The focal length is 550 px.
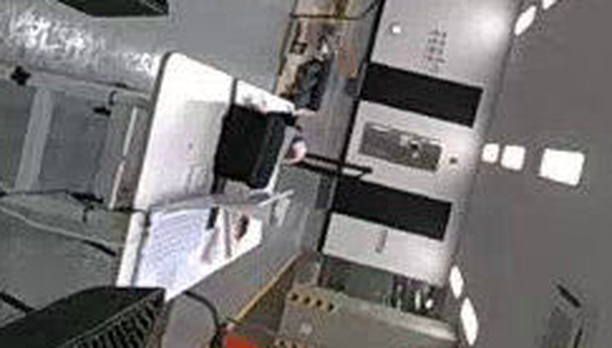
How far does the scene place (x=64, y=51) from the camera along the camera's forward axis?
196.4cm

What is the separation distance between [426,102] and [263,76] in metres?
5.109

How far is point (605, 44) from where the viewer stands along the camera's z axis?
440.3cm

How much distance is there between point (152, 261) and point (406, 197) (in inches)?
309.34

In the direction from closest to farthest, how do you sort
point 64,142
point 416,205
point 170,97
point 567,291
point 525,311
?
point 170,97, point 64,142, point 567,291, point 525,311, point 416,205

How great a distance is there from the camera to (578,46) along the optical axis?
513.2 centimetres

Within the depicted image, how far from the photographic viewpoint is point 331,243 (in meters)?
8.984

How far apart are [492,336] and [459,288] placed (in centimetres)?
235.8

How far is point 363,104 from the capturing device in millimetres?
8841

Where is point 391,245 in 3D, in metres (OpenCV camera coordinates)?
(1.416, 1.174, 8.902)

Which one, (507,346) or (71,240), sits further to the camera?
(507,346)

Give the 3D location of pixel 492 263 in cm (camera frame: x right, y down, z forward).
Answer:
(227.0, 109.0, 648.9)

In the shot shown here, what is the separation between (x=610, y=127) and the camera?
12.738 feet

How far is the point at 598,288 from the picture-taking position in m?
3.470

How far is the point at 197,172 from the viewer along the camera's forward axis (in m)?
1.422

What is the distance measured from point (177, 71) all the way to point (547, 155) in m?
4.918

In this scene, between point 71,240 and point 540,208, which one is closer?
point 71,240

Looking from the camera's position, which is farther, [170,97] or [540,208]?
[540,208]

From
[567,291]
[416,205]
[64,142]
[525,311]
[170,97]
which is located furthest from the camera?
[416,205]

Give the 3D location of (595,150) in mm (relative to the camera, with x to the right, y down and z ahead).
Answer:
(2277, -186, 4075)

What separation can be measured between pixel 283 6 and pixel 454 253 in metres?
5.843

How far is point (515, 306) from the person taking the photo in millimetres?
5178

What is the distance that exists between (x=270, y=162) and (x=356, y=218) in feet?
24.623
